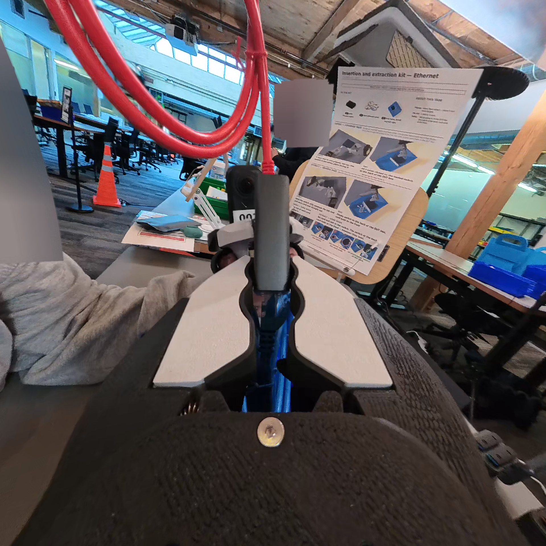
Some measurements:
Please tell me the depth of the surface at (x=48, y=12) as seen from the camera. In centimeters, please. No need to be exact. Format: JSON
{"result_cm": 487}
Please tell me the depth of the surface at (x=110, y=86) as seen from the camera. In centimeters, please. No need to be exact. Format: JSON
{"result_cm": 8}
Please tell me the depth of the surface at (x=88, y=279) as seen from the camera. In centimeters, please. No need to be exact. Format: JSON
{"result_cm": 31}
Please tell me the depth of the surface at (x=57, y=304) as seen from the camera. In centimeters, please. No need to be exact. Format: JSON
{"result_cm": 27}
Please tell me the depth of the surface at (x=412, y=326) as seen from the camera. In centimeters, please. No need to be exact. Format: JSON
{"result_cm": 229}
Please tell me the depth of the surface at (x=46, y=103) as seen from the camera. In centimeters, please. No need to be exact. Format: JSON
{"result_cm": 299}
